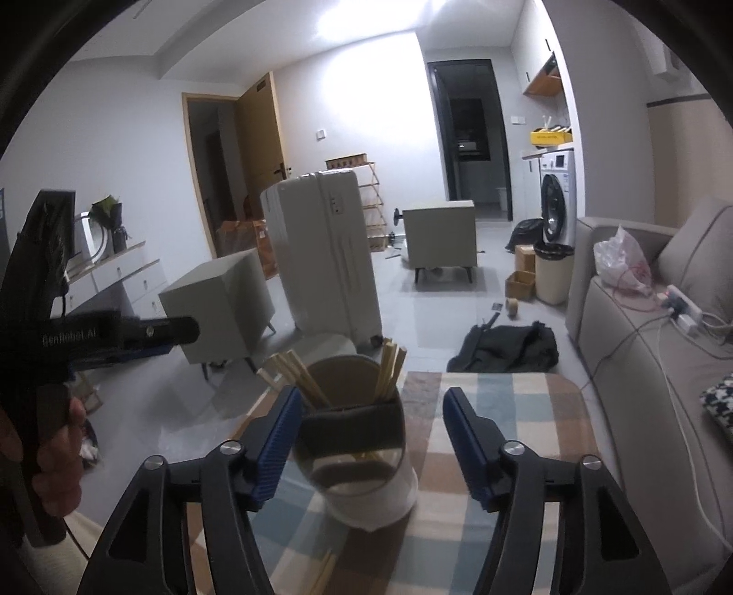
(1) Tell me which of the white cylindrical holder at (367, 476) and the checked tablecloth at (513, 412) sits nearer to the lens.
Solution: The white cylindrical holder
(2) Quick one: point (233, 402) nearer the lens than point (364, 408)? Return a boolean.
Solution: False
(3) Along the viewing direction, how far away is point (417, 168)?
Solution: 240.3 cm
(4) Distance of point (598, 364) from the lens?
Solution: 68.1 cm
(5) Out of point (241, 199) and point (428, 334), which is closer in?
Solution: Point (428, 334)
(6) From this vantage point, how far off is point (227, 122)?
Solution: 252.3 cm
